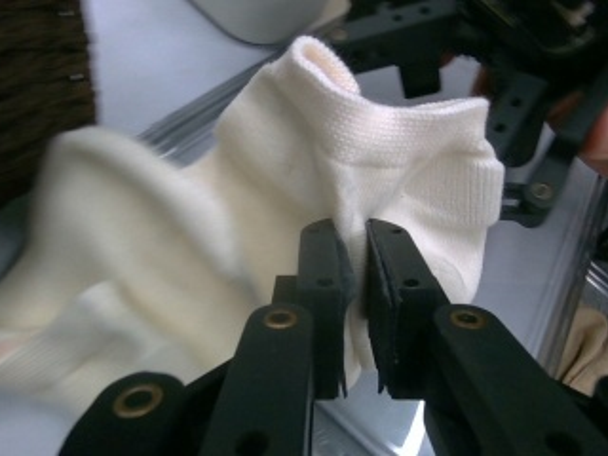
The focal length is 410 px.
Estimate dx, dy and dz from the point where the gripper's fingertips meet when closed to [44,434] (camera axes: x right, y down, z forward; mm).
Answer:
(-85, 51, 3)

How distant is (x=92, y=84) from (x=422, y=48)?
0.121 meters

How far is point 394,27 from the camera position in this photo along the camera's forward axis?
155mm

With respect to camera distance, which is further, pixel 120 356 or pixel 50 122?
pixel 50 122

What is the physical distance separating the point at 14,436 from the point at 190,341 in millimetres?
58

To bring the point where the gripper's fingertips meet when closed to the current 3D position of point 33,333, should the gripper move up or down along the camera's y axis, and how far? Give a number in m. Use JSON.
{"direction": "down", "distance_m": 0.019}

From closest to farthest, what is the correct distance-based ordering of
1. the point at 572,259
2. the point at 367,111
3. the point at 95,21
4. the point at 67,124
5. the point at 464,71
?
the point at 367,111 → the point at 67,124 → the point at 95,21 → the point at 572,259 → the point at 464,71

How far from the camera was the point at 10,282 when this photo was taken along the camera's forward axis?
0.128 meters

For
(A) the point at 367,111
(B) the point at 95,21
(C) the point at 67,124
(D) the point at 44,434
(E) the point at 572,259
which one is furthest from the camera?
(E) the point at 572,259

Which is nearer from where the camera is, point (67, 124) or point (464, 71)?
point (67, 124)

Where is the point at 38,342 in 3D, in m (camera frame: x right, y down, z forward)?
(-0.064, 0.028, 0.100)

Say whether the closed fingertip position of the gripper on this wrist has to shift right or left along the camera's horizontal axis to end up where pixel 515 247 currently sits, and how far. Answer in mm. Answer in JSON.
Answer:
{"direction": "right", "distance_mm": 103}

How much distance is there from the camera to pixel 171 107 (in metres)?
0.182

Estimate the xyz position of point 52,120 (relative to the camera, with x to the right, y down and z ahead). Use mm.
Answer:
(-79, -34, 130)

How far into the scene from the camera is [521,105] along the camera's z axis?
136 millimetres

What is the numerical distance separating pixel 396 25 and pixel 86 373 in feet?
0.505

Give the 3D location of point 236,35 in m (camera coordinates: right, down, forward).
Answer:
(-0.034, -0.098, 0.209)

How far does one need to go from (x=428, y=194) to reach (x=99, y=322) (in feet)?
0.287

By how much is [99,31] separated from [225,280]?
147 millimetres

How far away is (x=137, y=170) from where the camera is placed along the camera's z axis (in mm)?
101

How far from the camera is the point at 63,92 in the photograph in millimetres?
125

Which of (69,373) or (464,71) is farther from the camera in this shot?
(464,71)

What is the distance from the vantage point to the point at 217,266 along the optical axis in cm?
10.5

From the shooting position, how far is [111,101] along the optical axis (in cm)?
17.2

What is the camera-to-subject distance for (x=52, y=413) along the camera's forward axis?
0.114 meters

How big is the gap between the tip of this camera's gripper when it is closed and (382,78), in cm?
16.4

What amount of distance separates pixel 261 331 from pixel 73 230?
68 mm
